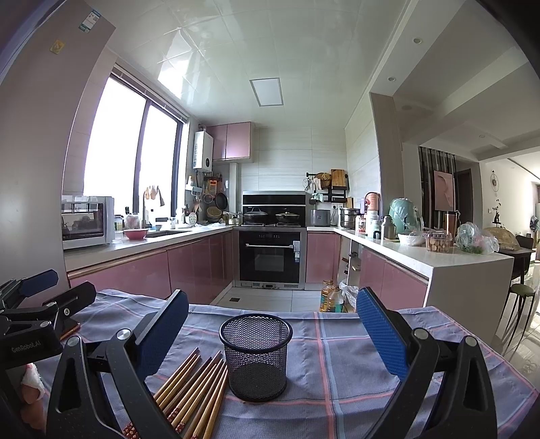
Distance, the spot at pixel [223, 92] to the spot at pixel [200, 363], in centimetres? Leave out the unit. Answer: 243.4
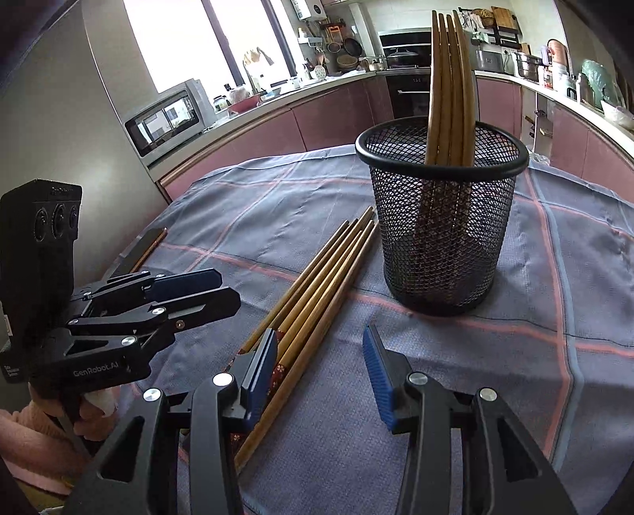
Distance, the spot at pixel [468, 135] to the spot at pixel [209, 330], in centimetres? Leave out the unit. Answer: 23.1
